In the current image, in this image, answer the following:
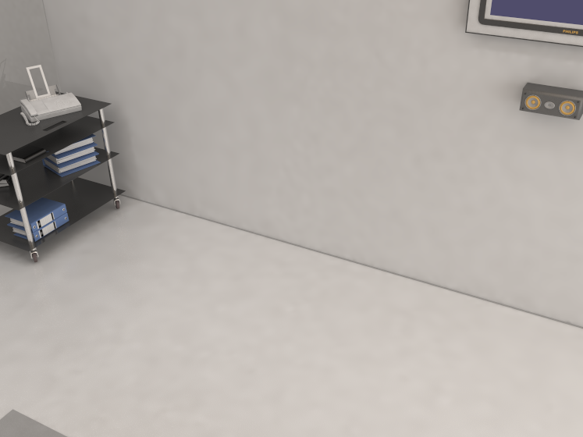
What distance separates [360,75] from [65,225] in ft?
7.84

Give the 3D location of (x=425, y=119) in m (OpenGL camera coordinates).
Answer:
(0.77, 0.57, -4.01)

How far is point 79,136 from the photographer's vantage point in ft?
16.1

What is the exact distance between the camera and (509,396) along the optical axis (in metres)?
3.64

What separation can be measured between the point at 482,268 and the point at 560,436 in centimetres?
117

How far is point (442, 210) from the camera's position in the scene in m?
4.22

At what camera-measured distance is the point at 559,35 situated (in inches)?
134

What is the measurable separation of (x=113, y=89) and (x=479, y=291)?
2988 mm

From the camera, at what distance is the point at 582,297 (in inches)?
159

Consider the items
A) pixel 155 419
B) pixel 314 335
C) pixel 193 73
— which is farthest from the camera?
pixel 193 73

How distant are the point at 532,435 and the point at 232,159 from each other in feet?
8.67

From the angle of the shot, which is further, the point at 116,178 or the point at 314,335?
the point at 116,178

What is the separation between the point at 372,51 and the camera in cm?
399

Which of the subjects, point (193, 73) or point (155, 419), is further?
point (193, 73)

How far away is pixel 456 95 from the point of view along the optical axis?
3.86 m

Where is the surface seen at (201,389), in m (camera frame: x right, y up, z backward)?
(-0.49, -0.93, -3.72)

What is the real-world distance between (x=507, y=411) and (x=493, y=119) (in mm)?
1557

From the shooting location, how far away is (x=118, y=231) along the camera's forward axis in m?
5.16

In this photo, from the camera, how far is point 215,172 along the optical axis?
503 centimetres

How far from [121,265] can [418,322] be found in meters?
2.05

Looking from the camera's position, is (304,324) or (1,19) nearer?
(304,324)

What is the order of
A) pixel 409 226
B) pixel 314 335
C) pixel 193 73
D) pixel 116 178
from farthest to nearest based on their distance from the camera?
pixel 116 178
pixel 193 73
pixel 409 226
pixel 314 335

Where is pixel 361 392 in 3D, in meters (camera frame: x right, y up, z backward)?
(0.37, -0.93, -3.68)
